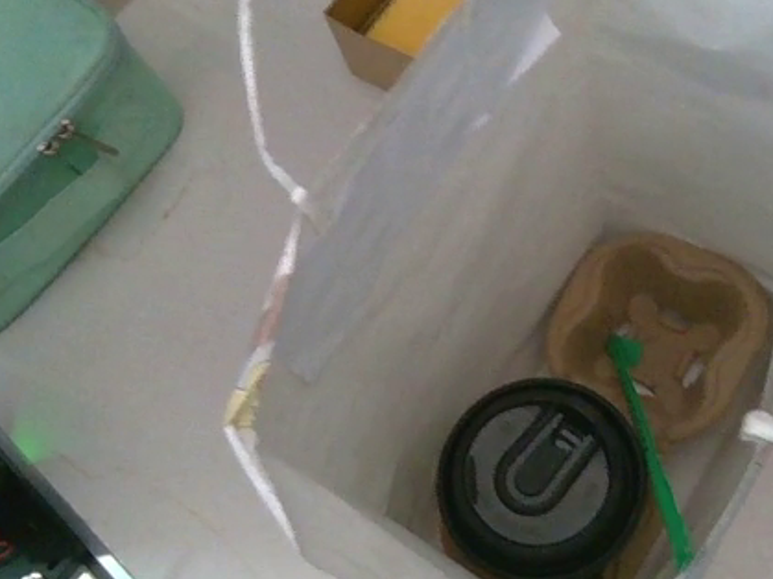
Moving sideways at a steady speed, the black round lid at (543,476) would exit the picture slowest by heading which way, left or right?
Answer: left
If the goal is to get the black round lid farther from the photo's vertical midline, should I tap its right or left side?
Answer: left
